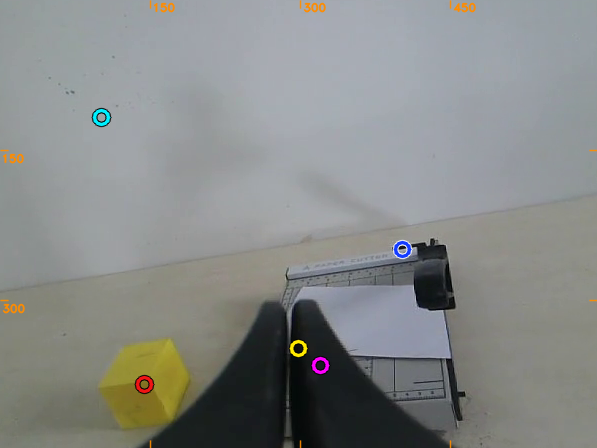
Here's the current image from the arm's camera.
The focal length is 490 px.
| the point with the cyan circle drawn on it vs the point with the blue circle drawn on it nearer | The point with the blue circle drawn on it. |
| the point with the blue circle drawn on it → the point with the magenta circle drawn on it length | 21.1 in. |
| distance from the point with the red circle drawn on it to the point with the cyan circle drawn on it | 17.3 in. |
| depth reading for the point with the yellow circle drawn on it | 3.8 in. |
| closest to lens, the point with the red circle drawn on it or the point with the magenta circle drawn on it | The point with the magenta circle drawn on it. |
